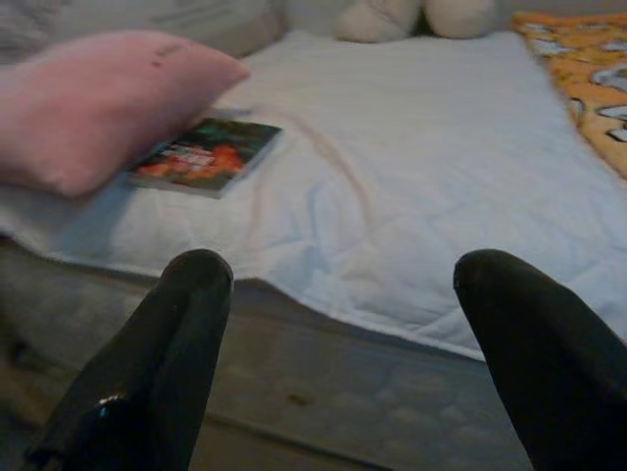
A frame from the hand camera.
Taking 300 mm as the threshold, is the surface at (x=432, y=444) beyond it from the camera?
yes
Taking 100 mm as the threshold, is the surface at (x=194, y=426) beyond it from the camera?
no
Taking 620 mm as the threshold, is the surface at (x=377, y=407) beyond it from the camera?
no
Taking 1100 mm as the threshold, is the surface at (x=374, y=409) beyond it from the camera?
no
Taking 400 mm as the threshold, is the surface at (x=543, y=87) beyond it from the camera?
yes
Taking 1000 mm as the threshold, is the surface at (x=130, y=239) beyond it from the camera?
no
